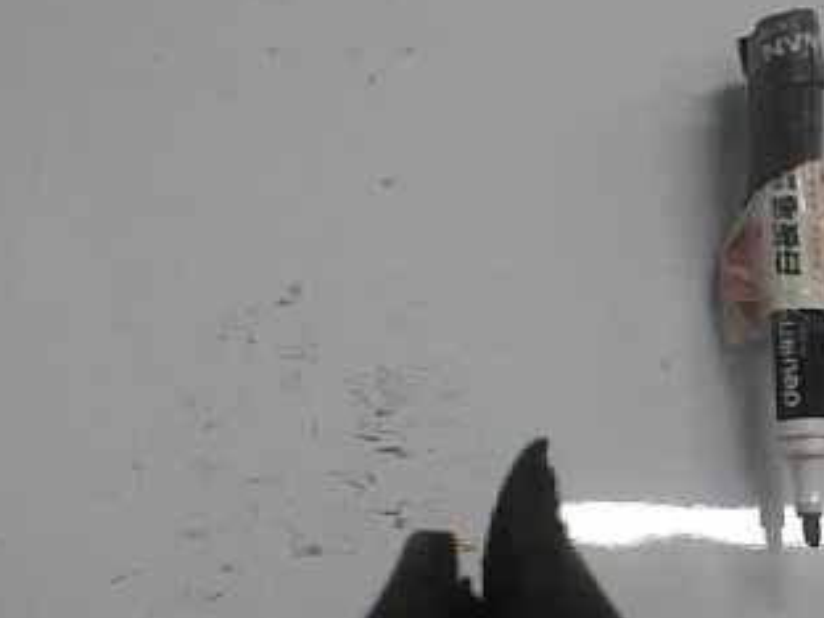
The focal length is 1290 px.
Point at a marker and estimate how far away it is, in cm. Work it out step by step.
Location: (775, 265)
Edges: (772, 17), (779, 455)
Size in pixels = √((779 − 772)² + (455 − 17)²) = 438 px
Physical size ≈ 11.4 cm
Distance = focal length × physical size / size in pixels = 1290 × 11.4 / 438 = 33.6 cm
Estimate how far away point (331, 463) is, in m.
0.337
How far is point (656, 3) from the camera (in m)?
0.367
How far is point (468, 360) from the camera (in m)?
0.344
